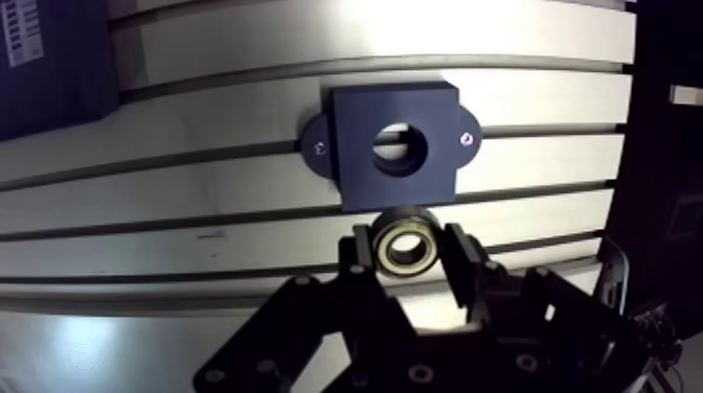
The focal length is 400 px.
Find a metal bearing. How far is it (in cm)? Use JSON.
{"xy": [408, 220], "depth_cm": 17.0}
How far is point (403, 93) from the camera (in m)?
0.223
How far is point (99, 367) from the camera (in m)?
0.343
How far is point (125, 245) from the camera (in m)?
0.290
